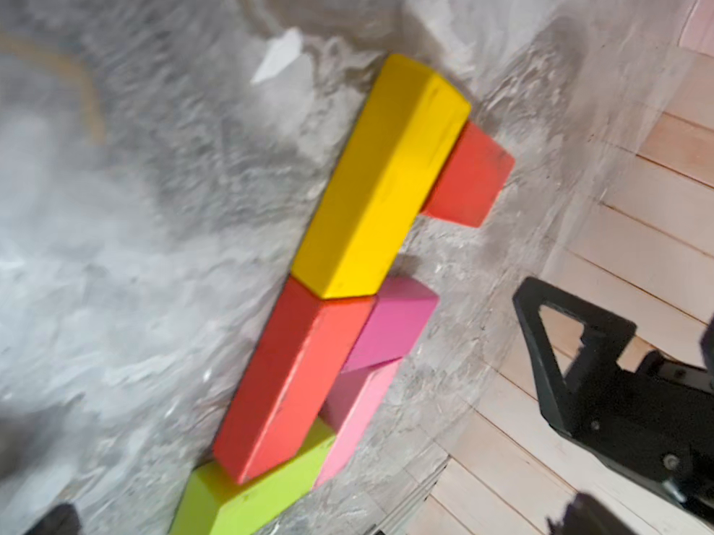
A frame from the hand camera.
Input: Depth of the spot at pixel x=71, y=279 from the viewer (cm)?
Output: 8 cm
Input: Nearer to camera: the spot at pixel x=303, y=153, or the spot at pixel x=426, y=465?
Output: the spot at pixel x=303, y=153
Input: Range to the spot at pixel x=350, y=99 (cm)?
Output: 11 cm
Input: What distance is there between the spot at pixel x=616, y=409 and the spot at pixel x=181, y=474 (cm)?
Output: 21 cm
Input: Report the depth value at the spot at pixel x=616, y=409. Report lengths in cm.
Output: 25 cm
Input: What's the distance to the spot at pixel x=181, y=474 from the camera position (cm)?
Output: 14 cm
